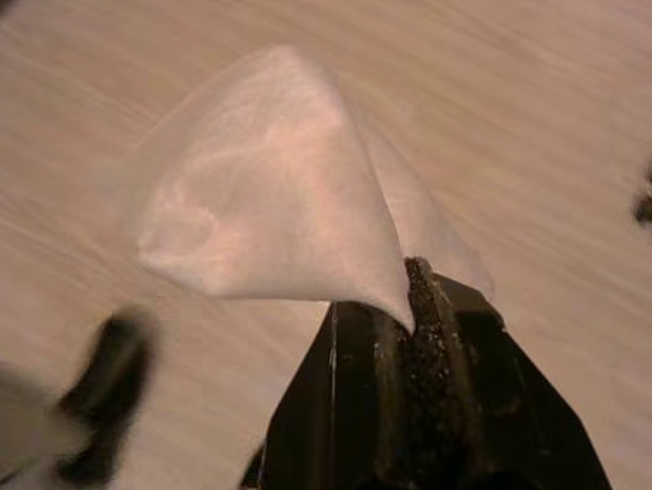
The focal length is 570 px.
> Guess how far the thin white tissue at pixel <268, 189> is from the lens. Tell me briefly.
Looking through the camera, the thin white tissue at pixel <268, 189> is about 103 millimetres away.
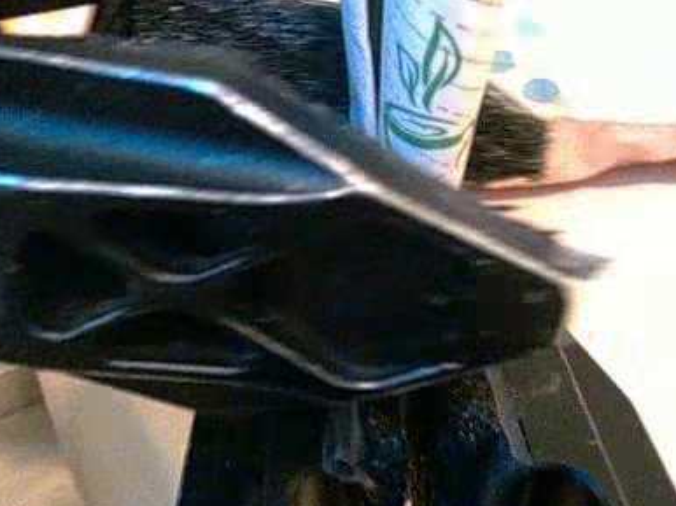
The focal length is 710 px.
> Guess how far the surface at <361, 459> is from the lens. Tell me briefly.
Looking through the camera, the surface at <361, 459> is about 66 millimetres away.
